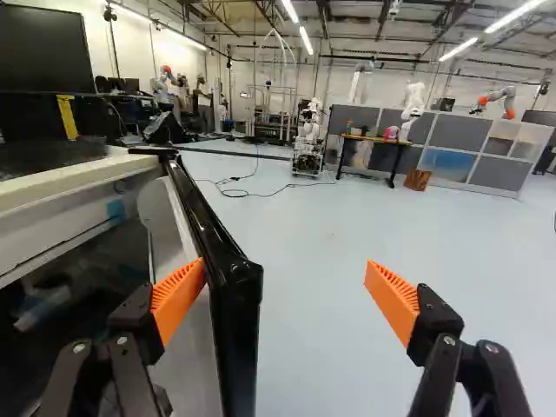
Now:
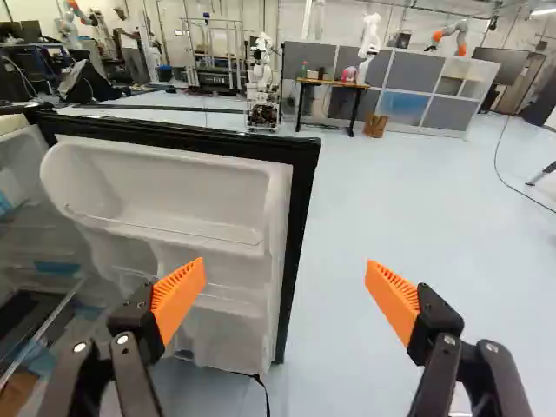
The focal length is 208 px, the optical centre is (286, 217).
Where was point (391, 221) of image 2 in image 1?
[435, 278]
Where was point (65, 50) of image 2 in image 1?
[155, 103]
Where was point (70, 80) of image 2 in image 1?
[155, 125]
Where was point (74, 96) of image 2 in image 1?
[155, 138]
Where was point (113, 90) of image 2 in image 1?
[185, 136]
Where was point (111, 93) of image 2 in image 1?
[184, 138]
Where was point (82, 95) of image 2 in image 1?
[161, 137]
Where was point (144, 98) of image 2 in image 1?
[209, 144]
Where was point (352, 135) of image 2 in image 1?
[392, 186]
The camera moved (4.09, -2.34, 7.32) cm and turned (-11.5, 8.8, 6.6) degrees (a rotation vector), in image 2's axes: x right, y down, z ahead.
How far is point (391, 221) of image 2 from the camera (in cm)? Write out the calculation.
In image 1: (435, 278)
Lens distortion: small
Without the rotation = (435, 278) rotated by (11.5, -8.8, -6.6) degrees = (391, 218)
Parallax in y = 218 - 221 = -3 px, too small to triangulate
Estimated depth ≈ 157.1 cm
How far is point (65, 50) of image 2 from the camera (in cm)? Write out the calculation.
In image 1: (155, 103)
Lens distortion: too large to triangulate
Estimated depth ≈ 390.2 cm
